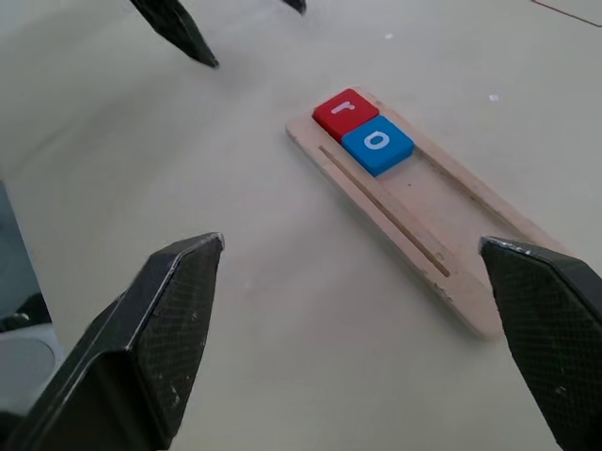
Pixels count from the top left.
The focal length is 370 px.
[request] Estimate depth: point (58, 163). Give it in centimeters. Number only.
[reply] 26.4
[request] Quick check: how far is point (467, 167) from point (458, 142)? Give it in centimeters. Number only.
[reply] 2.0
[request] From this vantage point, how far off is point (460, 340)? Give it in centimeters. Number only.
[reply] 16.2
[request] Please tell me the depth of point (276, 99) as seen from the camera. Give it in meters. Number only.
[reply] 0.264
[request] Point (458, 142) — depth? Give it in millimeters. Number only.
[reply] 221
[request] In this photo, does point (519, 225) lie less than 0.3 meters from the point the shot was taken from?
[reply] Yep
